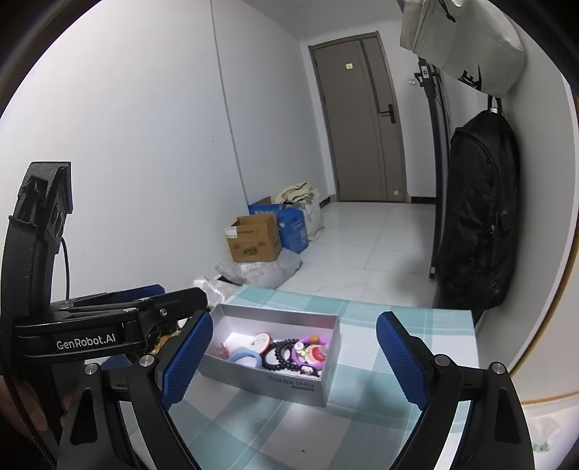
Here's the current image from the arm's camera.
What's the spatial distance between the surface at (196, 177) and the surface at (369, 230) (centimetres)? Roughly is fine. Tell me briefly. About 131 centimetres, straight-line.
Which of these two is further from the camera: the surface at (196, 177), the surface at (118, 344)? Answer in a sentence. That's the surface at (196, 177).
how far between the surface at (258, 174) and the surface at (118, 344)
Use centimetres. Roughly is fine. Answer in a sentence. It comes to 155 centimetres.
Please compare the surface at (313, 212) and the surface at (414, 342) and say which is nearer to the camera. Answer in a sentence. I'd say the surface at (414, 342).
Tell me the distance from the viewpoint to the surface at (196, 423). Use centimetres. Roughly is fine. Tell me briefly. Somewhere near 19 centimetres.
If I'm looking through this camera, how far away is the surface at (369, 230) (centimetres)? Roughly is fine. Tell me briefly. Roughly 170 centimetres.
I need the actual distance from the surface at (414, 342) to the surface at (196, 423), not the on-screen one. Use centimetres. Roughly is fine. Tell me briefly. Around 26 centimetres.
